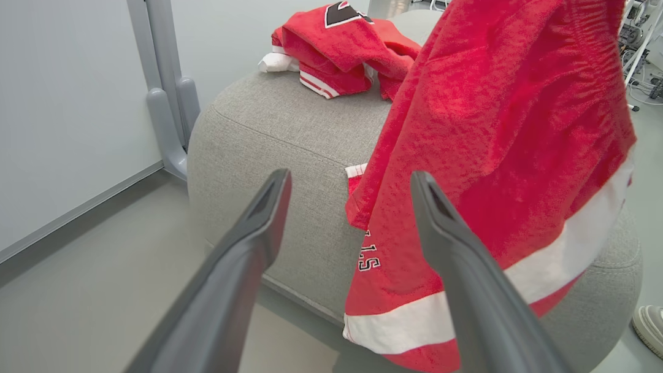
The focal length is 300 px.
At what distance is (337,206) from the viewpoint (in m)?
0.33

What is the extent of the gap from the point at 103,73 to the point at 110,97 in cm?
4.5

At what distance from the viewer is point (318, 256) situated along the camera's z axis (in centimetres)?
36.8

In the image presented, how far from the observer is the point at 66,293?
51.5cm

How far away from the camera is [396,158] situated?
0.22 metres

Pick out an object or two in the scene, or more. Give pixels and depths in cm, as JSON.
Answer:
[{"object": "grey metal post", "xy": [160, 62], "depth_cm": 60.3}, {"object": "hanging shorts", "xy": [501, 155], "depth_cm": 17.8}]

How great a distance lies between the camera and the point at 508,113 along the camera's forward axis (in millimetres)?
174

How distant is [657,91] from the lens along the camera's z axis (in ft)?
6.31

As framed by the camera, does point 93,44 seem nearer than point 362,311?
No

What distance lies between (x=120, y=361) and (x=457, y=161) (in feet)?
1.84

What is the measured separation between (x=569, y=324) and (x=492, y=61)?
0.26 meters

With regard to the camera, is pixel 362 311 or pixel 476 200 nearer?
pixel 476 200

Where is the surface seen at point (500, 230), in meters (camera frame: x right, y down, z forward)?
(0.113, 0.030, 0.193)

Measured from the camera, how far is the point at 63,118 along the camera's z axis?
0.49 metres

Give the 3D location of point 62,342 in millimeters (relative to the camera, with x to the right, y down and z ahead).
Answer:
(-423, 245, 456)

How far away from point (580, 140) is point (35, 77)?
2.165 ft

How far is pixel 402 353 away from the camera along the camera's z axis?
0.889 feet
